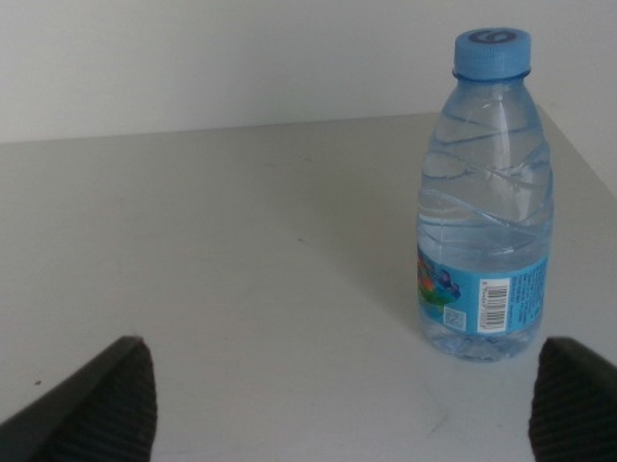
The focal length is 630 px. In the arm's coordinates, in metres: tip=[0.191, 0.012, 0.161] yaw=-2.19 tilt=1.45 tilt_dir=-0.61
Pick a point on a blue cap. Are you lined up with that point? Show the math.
Blue cap: pixel (490, 48)
Spot straight below the gripper: below the picture
Gap right in the picture ≈ 0.067 m
Gap up in the picture ≈ 0.174 m
Picture right, in the arm's axes = (cos(yaw), sin(yaw)) = (cos(-2.19), sin(-2.19)) = (-0.580, -0.814)
Picture up, in the arm's axes = (-sin(yaw), cos(yaw)) = (0.814, -0.580)
Move = gap right * picture right + gap up * picture up = 0.067 * (-0.580, -0.814) + 0.174 * (0.814, -0.580) = (0.103, -0.155) m
Target = tip + move = (0.191, 0.012) + (0.103, -0.155) = (0.294, -0.143) m
Distance to move = sqrt(0.103^2 + (-0.155)^2) = 0.186 m
Lined up (within 0.02 m)? 0.186 >= 0.02, so no
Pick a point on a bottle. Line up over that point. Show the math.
Bottle: pixel (485, 196)
Spot straight below the gripper: below the picture
Gap right in the picture ≈ 0.069 m
Gap up in the picture ≈ 0.175 m
Picture right, in the arm's axes = (cos(yaw), sin(yaw)) = (cos(-2.19), sin(-2.19)) = (-0.580, -0.814)
Picture up, in the arm's axes = (-sin(yaw), cos(yaw)) = (0.814, -0.580)
Move = gap right * picture right + gap up * picture up = 0.069 * (-0.580, -0.814) + 0.175 * (0.814, -0.580) = (0.102, -0.158) m
Target = tip + move = (0.191, 0.012) + (0.102, -0.158) = (0.293, -0.146) m
Distance to move = sqrt(0.102^2 + (-0.158)^2) = 0.188 m
Lined up to begin with (within 0.02 m)? 0.188 >= 0.02, so no
